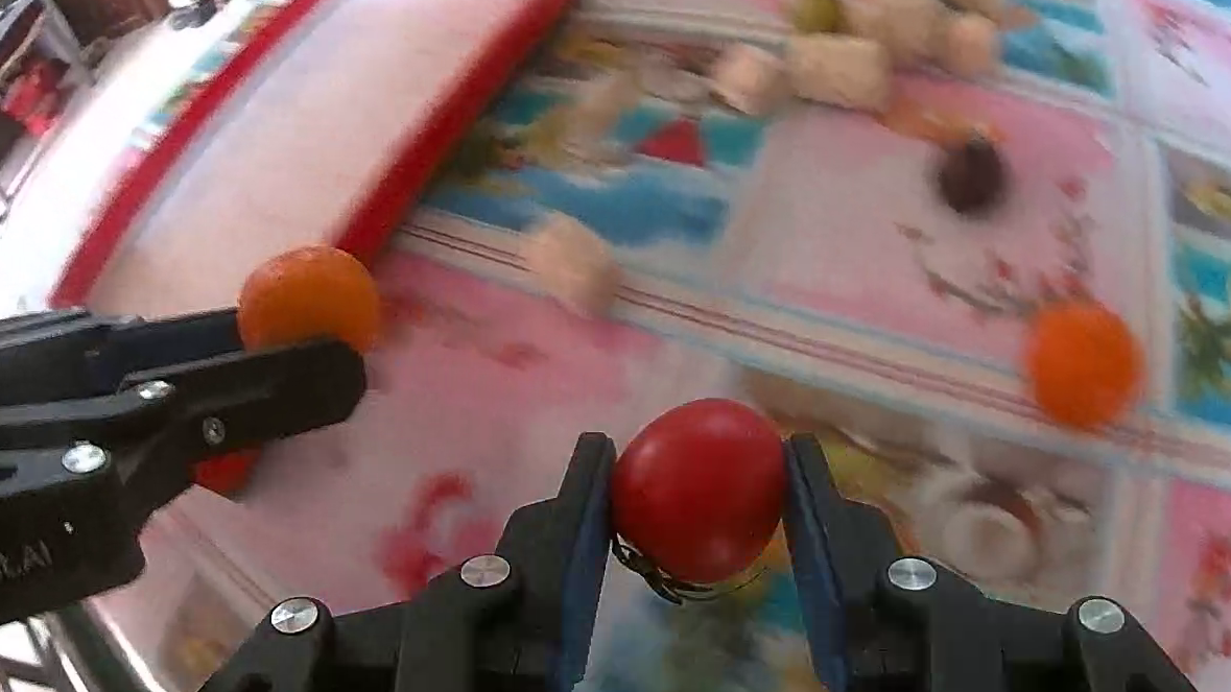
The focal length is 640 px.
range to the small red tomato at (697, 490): 10.3 cm
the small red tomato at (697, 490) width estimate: 3.0 cm
